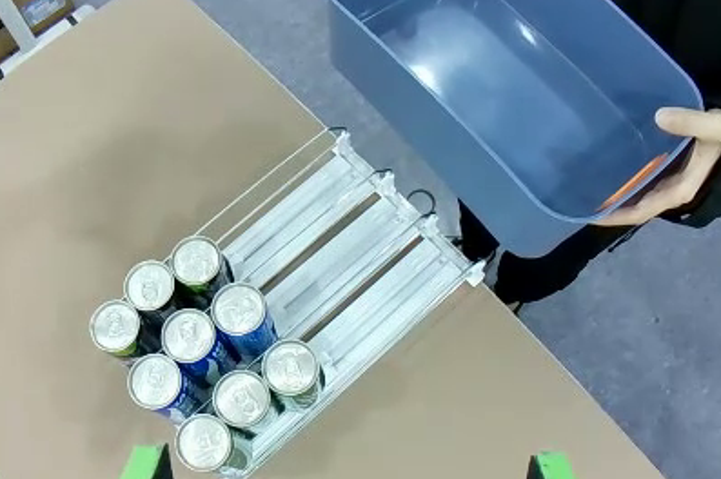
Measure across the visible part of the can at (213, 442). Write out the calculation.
True size ≈ 4.9 cm
Edge pixels: (213, 416), (213, 470)
Size in the image = 470 − 416 = 54 px
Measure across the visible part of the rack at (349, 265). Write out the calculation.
True size ≈ 26.1 cm
Edge pixels: (209, 221), (355, 380)
Size in the image = √((355 − 209)² + (380 − 221)²) = 216 px
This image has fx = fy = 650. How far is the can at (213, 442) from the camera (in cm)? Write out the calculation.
Depth = focal length × true size / size in the image = 650 × 4.9 / 54 = 59.0 cm
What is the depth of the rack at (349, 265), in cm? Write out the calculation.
Depth = focal length × true size / size in the image = 650 × 26.1 / 216 = 78.5 cm
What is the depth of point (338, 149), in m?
0.800
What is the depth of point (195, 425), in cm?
56.8
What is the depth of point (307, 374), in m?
0.583
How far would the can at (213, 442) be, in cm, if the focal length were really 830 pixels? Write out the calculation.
Depth = focal length × true size / size in the image = 830 × 4.9 / 54 = 75.3 cm
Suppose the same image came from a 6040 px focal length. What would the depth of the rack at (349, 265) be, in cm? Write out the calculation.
Depth = focal length × true size / size in the image = 6040 × 26.1 / 216 = 729.8 cm
